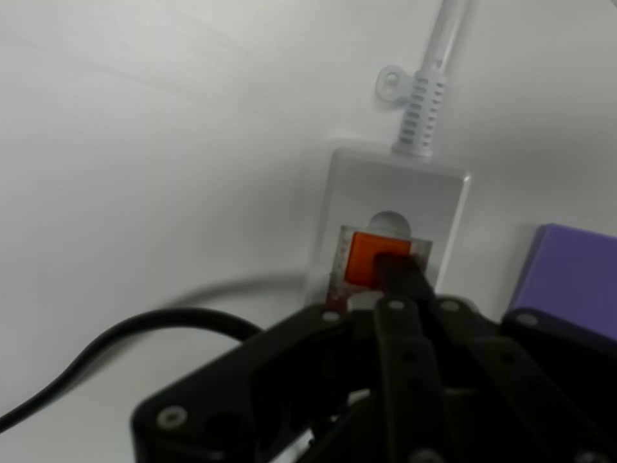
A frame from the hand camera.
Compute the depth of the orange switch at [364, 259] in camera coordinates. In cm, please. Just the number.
17.3
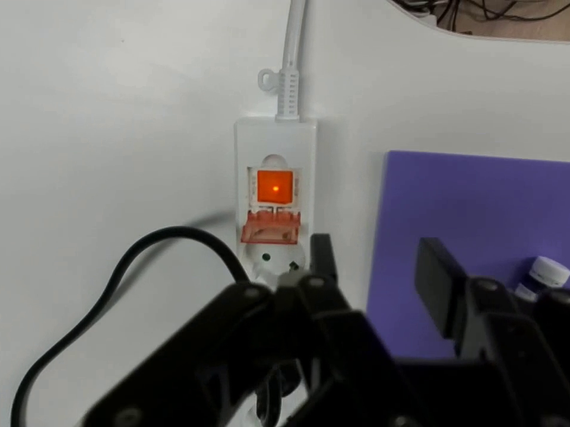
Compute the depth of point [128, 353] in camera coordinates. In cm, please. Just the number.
35.4
